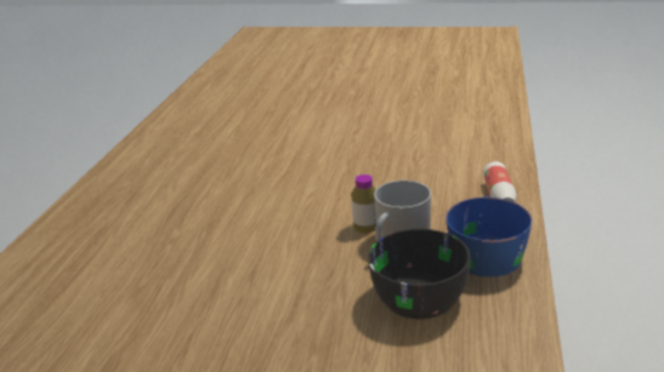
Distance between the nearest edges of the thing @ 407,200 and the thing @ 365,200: 0.7 cm
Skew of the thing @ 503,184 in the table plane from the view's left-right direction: 88°
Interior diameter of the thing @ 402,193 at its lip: 9.1 cm
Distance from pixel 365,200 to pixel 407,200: 7.7 cm
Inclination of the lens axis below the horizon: 28°
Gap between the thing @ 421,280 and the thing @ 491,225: 1.0 cm
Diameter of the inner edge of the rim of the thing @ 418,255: 14.3 cm
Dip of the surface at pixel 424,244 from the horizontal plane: 83°
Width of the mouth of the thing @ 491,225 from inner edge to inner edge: 13.3 cm
